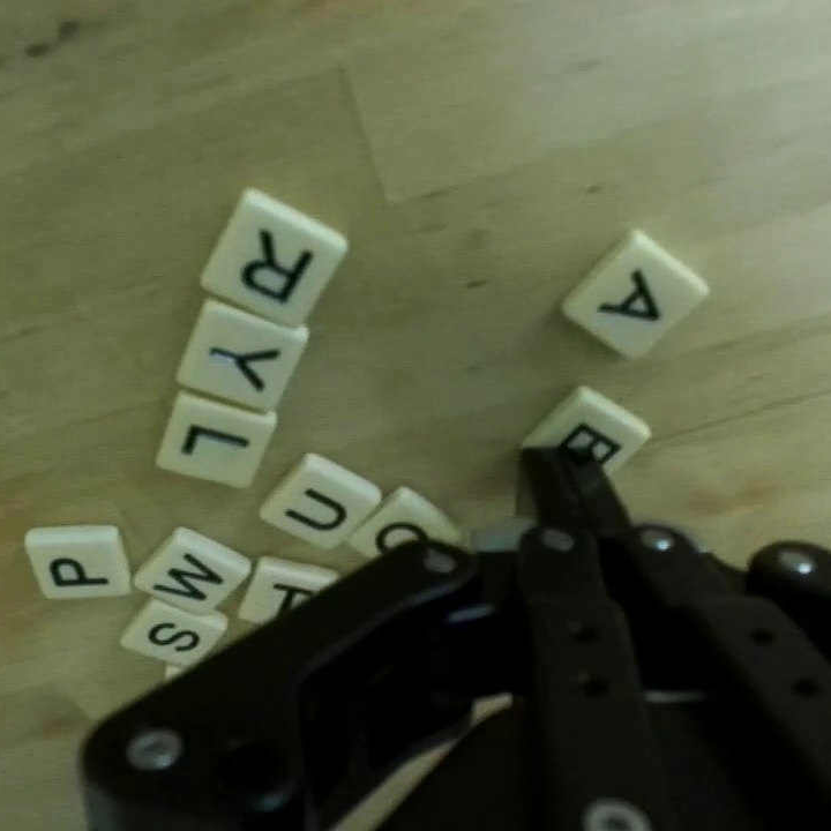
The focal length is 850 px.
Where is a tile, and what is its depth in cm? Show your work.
Position in the image: (642, 290)
Opposite edges: (597, 337), (675, 257)
Apparent size = sqrt((675 - 597)^2 + (337 - 257)^2) = 112 px
Physical size: about 1.9 cm
Depth = focal length * physical size / apparent size = 850 * 1.9 / 112 = 14.4 cm
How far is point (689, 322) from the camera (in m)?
0.157
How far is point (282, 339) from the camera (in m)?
0.148
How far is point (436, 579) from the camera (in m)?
0.116
